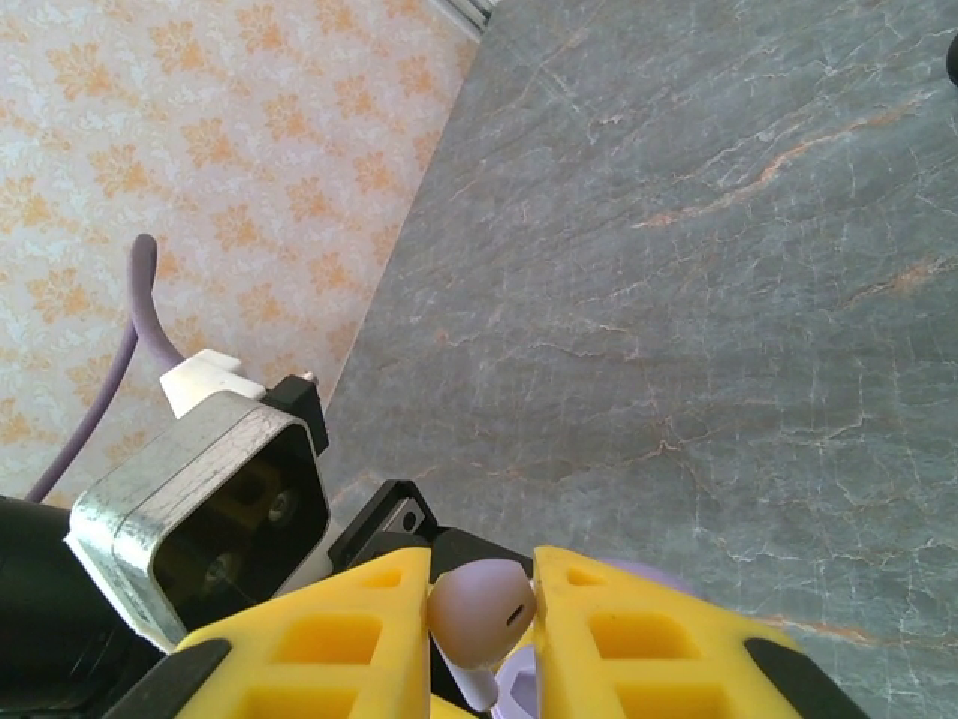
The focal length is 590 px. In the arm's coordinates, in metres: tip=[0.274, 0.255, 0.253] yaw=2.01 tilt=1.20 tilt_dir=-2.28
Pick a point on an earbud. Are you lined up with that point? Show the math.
Earbud: at (481, 605)
Going straight down, the gripper lands at: (487, 574)
Offset right in the image ≈ 0.006 m
Offset up in the image ≈ -0.006 m
Image right, in the arm's axes = (cos(yaw), sin(yaw)) = (cos(2.01), sin(2.01)) = (-0.425, 0.905)
Image up, in the arm's axes = (-sin(yaw), cos(yaw)) = (-0.905, -0.425)
Move = offset right · image right + offset up · image up = 0.006 · (-0.425, 0.905) + (-0.006) · (-0.905, -0.425) = (0.003, 0.008) m
Goal = tip + move = (0.274, 0.255) + (0.003, 0.008) = (0.277, 0.263) m
Distance to move = √(0.003² + 0.008²) = 0.009 m
Lined up (within 0.02 m)? 0.009 < 0.02, so yes
